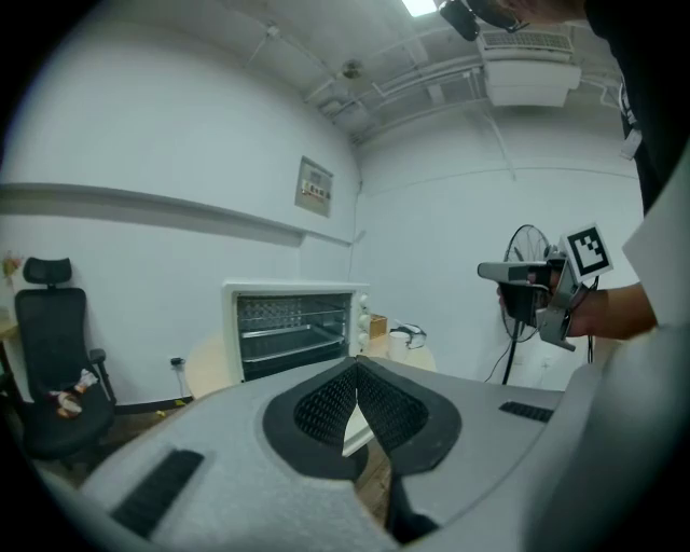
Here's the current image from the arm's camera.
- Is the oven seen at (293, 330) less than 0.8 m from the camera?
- Yes
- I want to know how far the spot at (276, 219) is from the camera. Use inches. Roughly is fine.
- 50 in
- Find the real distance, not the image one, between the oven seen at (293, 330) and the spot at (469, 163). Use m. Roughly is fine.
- 2.08 m
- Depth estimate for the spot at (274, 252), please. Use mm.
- 1435 mm
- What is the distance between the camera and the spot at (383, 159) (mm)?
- 1865 mm
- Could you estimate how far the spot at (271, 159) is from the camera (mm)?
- 1169 mm
